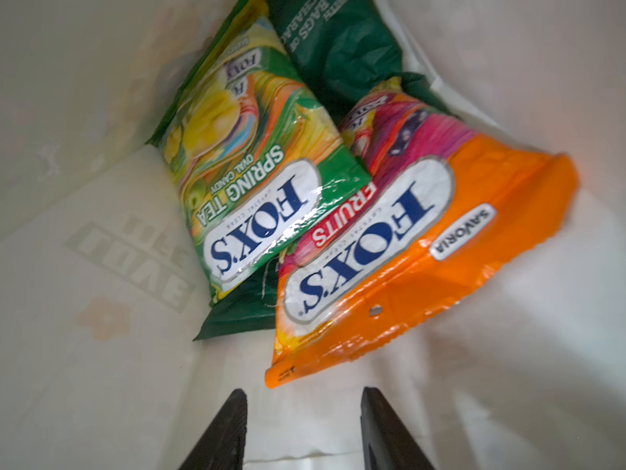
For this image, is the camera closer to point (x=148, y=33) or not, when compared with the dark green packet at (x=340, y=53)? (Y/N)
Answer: Y
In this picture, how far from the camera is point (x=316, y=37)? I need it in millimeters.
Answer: I'd estimate 190 mm.
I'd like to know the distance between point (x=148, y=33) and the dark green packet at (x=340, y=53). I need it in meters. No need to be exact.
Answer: Best guess: 0.12 m.
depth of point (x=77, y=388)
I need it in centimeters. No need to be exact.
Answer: Point (x=77, y=388) sits about 11 cm away.
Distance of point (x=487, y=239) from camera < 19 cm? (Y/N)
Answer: Y
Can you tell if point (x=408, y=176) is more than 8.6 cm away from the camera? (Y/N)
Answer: Y
